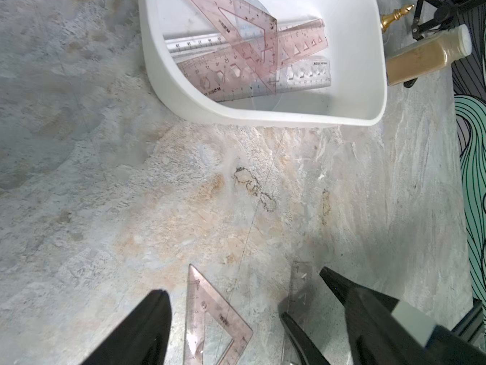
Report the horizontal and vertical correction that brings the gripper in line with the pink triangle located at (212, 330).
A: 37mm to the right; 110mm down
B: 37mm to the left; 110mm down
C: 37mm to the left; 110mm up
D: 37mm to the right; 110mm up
B
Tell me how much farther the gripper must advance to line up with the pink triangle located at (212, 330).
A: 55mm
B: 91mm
A
